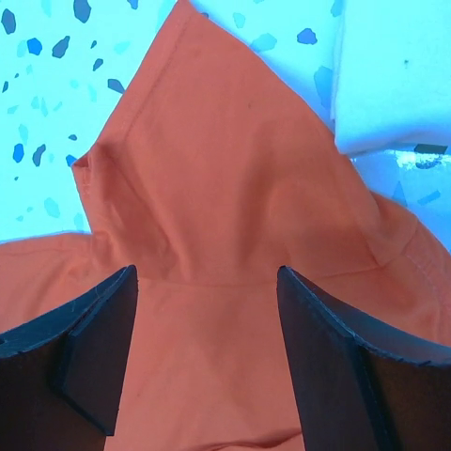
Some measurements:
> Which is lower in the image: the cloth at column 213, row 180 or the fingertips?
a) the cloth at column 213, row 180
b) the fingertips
b
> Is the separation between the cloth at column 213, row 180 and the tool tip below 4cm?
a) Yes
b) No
b
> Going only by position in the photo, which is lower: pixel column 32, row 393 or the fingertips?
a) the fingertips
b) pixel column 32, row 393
b
